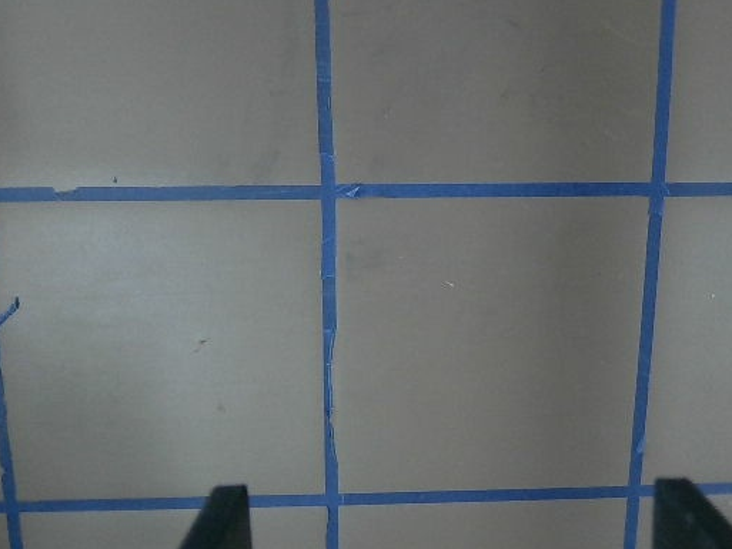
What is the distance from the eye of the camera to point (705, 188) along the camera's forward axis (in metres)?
0.462

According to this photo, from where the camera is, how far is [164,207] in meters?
0.466

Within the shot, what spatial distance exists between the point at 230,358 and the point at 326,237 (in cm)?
11.4

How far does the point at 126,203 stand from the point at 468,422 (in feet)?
0.965

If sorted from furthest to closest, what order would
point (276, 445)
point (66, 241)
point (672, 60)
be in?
point (276, 445) > point (66, 241) > point (672, 60)

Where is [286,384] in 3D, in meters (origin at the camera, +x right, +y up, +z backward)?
(-0.059, -0.081, -0.494)

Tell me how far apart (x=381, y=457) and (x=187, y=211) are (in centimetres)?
23.1

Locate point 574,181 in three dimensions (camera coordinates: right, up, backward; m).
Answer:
(0.147, 0.066, -0.461)

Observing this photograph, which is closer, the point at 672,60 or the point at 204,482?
the point at 672,60

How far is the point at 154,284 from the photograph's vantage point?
0.478 meters

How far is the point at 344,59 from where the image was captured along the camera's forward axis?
17.47 inches

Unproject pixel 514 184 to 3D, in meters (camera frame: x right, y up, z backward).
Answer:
(0.105, 0.063, -0.462)

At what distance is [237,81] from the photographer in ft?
1.468

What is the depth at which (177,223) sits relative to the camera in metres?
0.469

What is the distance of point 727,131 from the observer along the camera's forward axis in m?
0.453

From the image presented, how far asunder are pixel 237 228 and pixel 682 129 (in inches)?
12.60

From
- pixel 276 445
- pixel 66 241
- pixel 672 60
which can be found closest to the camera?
pixel 672 60

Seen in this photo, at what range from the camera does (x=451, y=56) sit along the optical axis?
443 mm

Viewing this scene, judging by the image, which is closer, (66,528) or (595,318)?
(595,318)

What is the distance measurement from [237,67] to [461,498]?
358 millimetres

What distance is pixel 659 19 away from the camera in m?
0.436

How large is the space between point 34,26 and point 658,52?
41.7 cm

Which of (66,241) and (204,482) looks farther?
(204,482)
